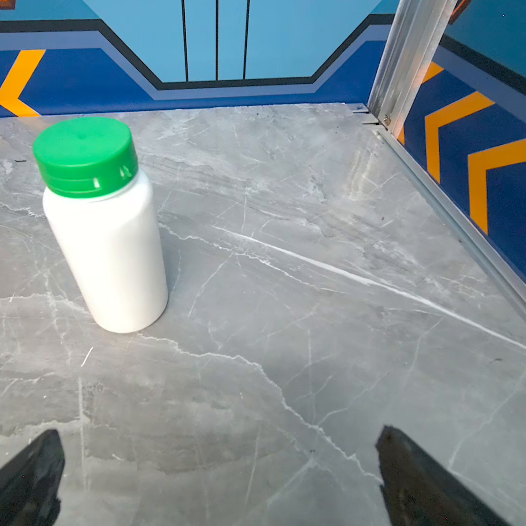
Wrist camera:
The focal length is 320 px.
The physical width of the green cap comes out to 0.037 m.
